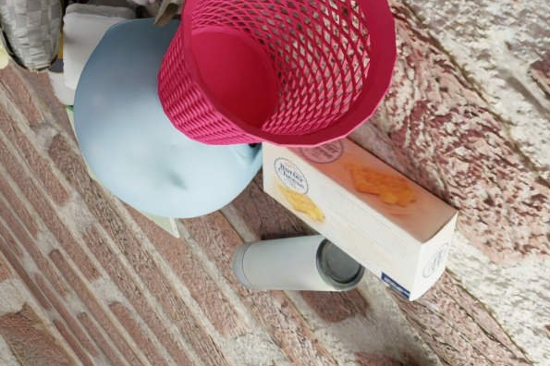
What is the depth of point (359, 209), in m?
0.849
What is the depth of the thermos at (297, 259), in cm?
106.3
